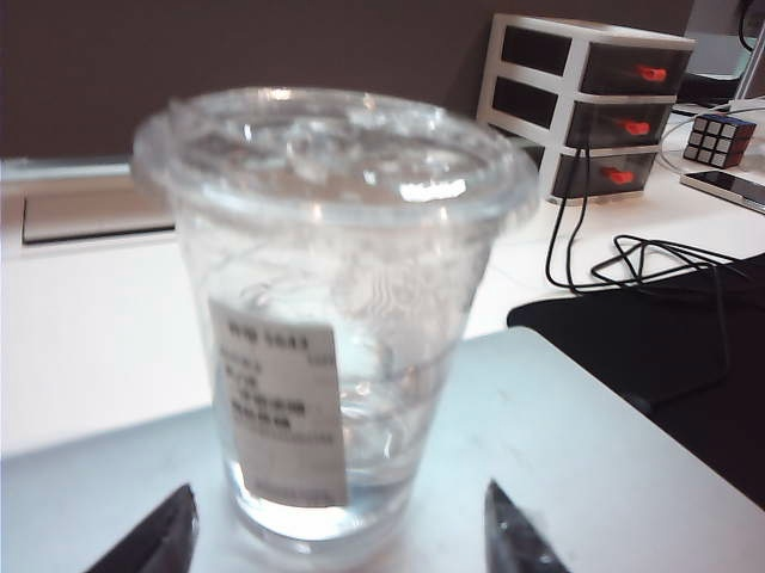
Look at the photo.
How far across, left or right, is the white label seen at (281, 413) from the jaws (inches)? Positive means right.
-0.7
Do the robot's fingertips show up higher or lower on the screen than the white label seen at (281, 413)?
lower
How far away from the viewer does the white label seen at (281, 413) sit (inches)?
5.4
